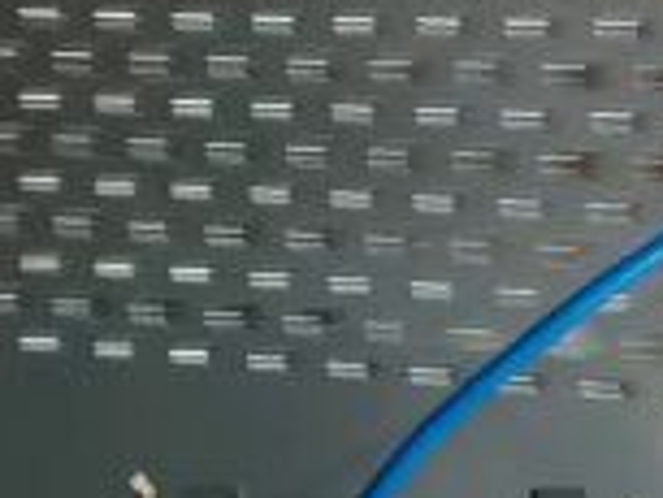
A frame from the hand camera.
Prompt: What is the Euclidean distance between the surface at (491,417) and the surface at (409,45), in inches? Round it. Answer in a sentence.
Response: A straight line from the surface at (491,417) to the surface at (409,45) would be 3 in long.

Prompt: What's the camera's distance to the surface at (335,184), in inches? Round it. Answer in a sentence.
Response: The camera sees the surface at (335,184) at a depth of 12 in.

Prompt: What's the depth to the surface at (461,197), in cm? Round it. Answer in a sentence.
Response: The camera sees the surface at (461,197) at a depth of 30 cm.

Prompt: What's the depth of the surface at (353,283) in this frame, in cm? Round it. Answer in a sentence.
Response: The surface at (353,283) appears at a camera distance of 31 cm.

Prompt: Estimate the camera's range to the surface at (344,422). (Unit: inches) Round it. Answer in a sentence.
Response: In camera coordinates, the surface at (344,422) has a depth of 12 in.

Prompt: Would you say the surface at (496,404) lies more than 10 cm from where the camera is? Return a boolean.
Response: True

